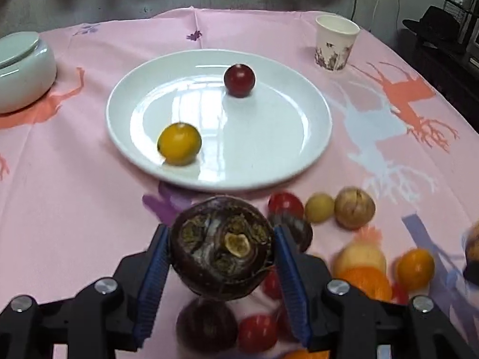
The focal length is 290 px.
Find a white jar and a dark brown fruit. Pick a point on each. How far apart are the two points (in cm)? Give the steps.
White jar: pixel (15, 71), depth: about 30.7 cm
Dark brown fruit: pixel (222, 237), depth: about 10.4 cm
Difference in the image plane: about 30.7 cm
Depth difference = 30.7 - 10.4 = 20.3 cm
Straight-line distance = sqrt(difference in the image plane^2 + depth difference^2) = sqrt(30.7^2 + 20.3^2) = 36.8 cm
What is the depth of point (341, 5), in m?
1.04
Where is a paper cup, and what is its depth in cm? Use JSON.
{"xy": [336, 32], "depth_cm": 38.2}
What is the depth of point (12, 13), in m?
0.77
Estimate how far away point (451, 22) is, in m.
0.88
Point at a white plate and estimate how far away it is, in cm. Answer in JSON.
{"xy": [262, 138], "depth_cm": 32.3}
